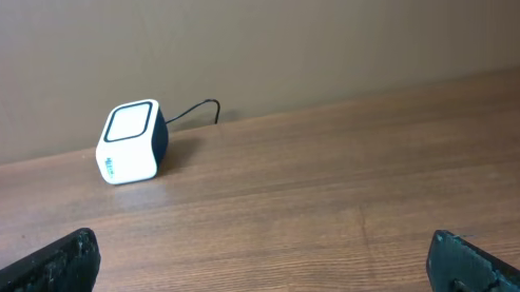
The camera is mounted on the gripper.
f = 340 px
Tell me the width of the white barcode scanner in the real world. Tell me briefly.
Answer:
For the white barcode scanner, the width is 111 mm.
